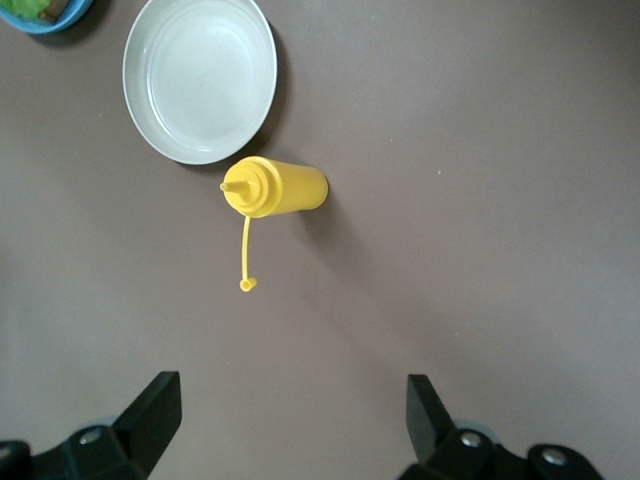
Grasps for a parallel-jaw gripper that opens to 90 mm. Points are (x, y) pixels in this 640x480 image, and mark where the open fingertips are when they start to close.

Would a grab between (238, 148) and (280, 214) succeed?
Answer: Yes

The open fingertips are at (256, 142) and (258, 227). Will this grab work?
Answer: Yes

